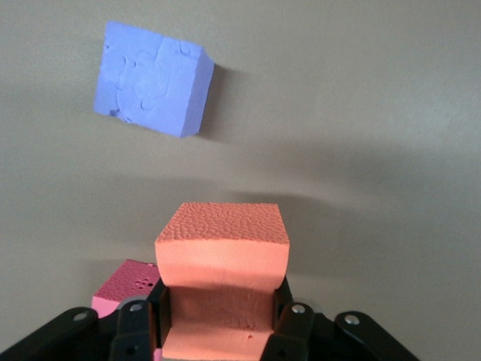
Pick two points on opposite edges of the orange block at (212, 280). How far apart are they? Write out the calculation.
Actual size ≈ 5.5 cm
Edges: (163, 280), (281, 282)
Size in pixels = √((281 - 163)² + (282 - 280)²) = 118 px
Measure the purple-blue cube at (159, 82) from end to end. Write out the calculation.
Actual size ≈ 7.5 cm
Edges: (100, 66), (206, 95)
Size in pixels = √((206 - 100)² + (95 - 66)²) = 110 px
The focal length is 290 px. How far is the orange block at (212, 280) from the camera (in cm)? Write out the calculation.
Depth = focal length · actual size / size in pixels = 290 · 5.5 / 118 = 13.5 cm
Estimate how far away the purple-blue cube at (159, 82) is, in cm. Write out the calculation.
Depth = focal length · actual size / size in pixels = 290 · 7.5 / 110 = 19.8 cm
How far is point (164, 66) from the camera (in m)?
0.182
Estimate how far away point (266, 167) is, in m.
0.252
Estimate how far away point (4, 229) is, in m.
0.282
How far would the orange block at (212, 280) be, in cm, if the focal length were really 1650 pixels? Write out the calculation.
Depth = focal length · actual size / size in pixels = 1650 · 5.5 / 118 = 76.9 cm
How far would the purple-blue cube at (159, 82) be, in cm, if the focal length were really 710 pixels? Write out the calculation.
Depth = focal length · actual size / size in pixels = 710 · 7.5 / 110 = 48.4 cm
